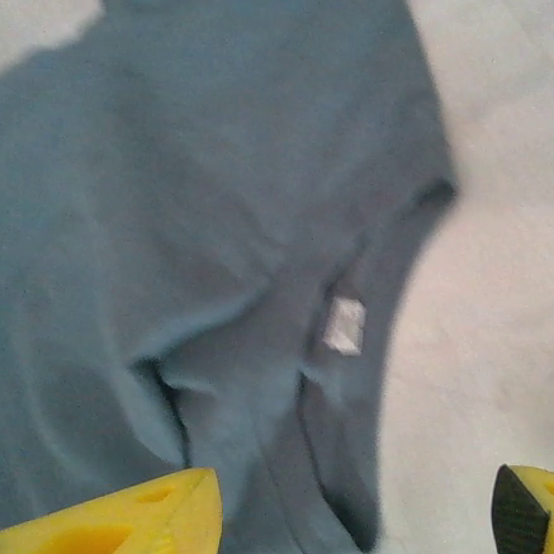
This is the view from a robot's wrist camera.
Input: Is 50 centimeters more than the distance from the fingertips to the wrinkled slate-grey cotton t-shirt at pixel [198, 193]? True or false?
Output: true
